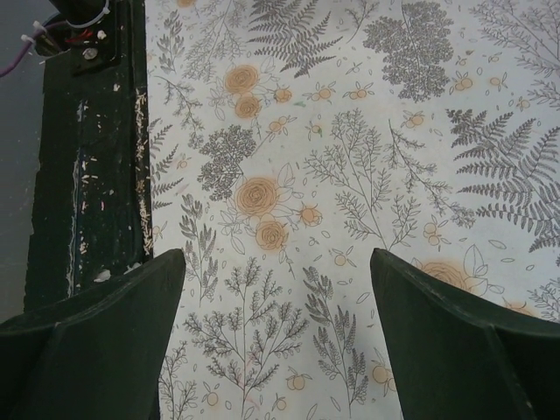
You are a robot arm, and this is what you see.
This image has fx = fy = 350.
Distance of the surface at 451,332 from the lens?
Approximately 8.0 centimeters
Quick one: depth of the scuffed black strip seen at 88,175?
Approximately 38.3 centimeters
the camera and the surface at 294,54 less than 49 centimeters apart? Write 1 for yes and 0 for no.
1
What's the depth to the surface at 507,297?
Approximately 24.8 centimeters
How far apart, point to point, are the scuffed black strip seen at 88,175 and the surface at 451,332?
Approximately 40.2 centimeters
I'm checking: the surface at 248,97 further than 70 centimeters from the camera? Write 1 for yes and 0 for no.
0
